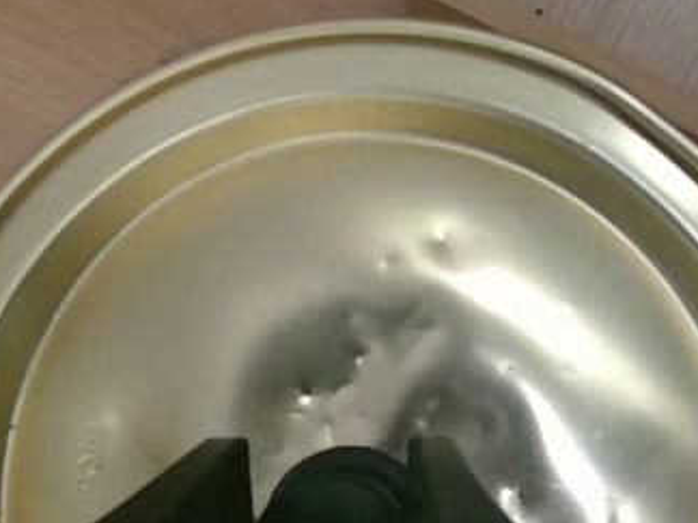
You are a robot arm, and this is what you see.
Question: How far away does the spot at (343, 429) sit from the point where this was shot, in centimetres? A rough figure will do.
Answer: 14 centimetres

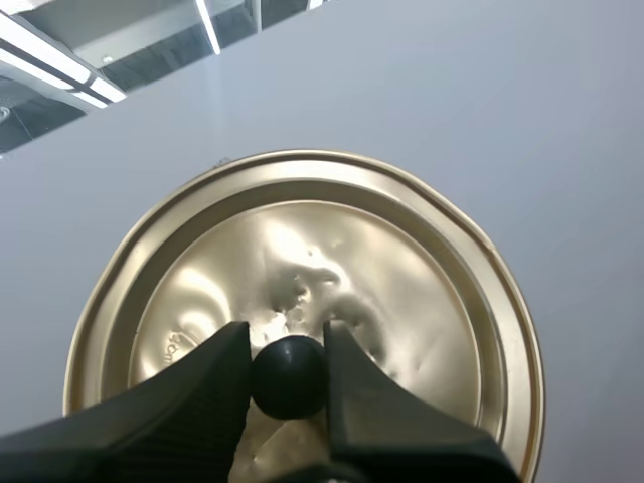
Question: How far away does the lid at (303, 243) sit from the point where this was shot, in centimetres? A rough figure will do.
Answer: 14 centimetres

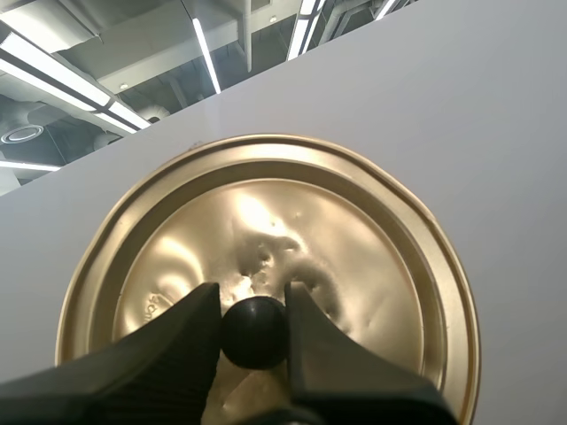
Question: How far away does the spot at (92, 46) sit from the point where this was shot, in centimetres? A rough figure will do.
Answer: 41 centimetres

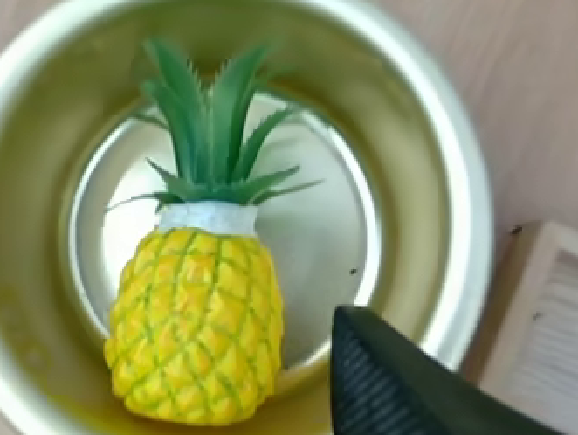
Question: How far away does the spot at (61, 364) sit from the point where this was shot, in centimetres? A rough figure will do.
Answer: 23 centimetres

